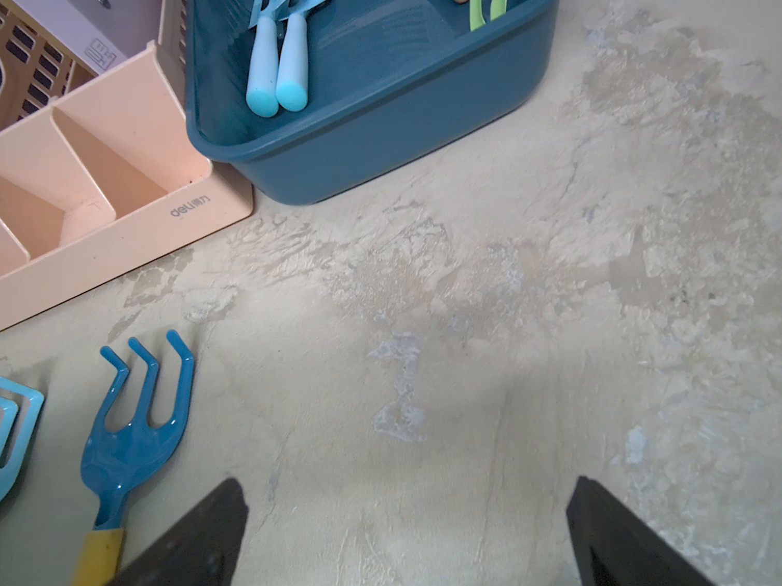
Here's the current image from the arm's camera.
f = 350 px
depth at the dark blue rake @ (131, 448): 9.1 inches
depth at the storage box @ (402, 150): 9.1 inches
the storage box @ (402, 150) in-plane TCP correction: 0.3 inches left, then 2.8 inches up
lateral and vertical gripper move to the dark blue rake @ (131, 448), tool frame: 7.3 inches left, then 3.6 inches down
